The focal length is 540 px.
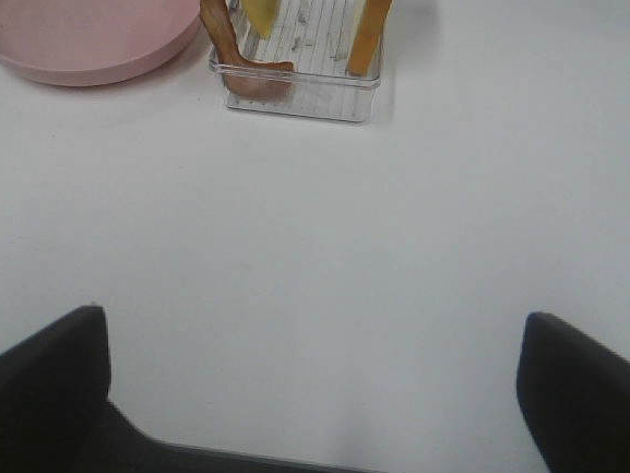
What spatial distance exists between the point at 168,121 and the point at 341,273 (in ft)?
0.631

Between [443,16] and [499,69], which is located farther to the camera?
[443,16]

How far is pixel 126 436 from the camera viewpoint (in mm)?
314

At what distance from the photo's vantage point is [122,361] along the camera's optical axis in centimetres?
33.6

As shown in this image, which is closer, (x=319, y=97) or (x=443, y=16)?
(x=319, y=97)

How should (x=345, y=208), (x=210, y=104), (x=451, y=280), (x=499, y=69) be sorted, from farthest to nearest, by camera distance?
(x=499, y=69) > (x=210, y=104) > (x=345, y=208) > (x=451, y=280)

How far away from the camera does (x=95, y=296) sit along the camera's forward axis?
0.357m

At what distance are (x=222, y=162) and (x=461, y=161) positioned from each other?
18.6 centimetres

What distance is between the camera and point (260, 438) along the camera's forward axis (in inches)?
12.40

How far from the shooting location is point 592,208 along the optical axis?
0.403 m

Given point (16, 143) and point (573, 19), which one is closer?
point (16, 143)

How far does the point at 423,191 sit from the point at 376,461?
0.627 feet

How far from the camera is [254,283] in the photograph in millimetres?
364

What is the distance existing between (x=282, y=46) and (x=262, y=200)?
0.173 metres

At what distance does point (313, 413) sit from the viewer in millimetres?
322

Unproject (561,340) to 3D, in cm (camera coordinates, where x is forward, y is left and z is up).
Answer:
(10.6, -4.7, -2.0)

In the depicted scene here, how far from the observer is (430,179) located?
41.3 cm

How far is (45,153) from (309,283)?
0.751 feet

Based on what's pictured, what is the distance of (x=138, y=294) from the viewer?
359mm

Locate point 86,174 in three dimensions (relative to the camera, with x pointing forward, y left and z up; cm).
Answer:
(40.8, 17.0, 4.7)

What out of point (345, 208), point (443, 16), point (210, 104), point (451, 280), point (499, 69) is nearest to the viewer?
point (451, 280)

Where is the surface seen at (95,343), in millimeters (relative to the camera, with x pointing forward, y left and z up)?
(112, 44, -21)

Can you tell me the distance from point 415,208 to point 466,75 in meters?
0.155
